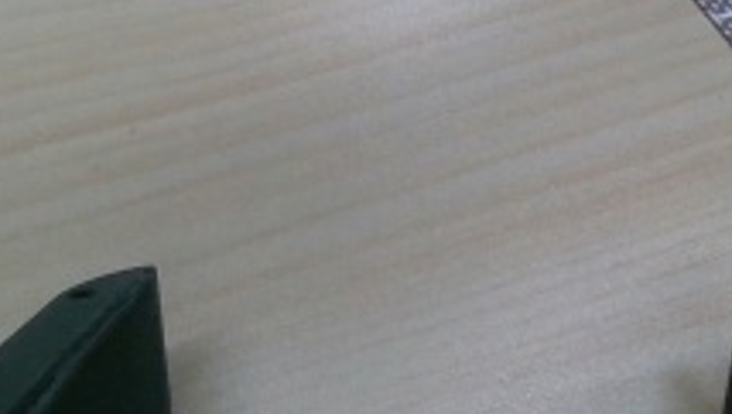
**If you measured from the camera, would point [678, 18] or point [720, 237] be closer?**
point [720, 237]

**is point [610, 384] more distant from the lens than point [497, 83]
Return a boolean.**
false

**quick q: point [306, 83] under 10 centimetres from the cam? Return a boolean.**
false

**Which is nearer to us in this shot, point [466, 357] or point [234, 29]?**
point [466, 357]

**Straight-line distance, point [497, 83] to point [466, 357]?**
5.4 centimetres

